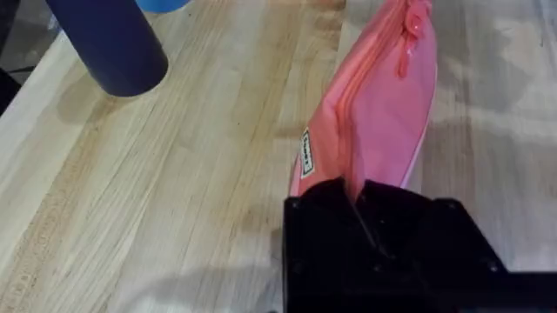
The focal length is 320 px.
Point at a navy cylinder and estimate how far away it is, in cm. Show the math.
Position in the image: (105, 25)
Endpoints: (79, 56), (144, 16)
Size in the image = sqrt((144 - 79)**2 + (56 - 16)**2) = 76 px
Real size ~ 6.8 cm
Distance from the camera = focal length * real size / size in the image = 320 * 6.8 / 76 = 28.6 cm
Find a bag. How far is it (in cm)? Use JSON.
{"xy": [376, 89], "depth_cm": 22.5}
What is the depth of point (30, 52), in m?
1.37
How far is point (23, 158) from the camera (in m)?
0.29
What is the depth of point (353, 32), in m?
0.36
